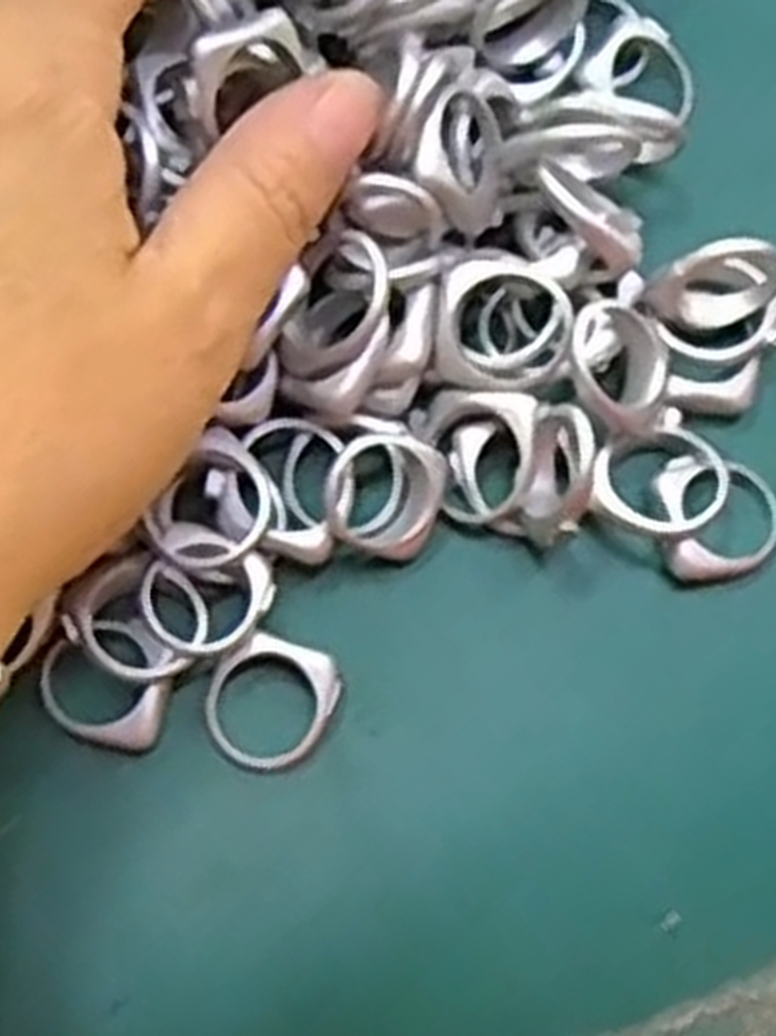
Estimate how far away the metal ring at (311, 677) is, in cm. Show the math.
Endpoints: (266, 631), (266, 773)
Actual span ≈ 2.3 cm
Span in the image = 773 - 631 = 142 px
Focal length ≈ 1480 px
Distance = focal length * actual span / span in the image = 1480 * 2.3 / 142 = 24.0 cm
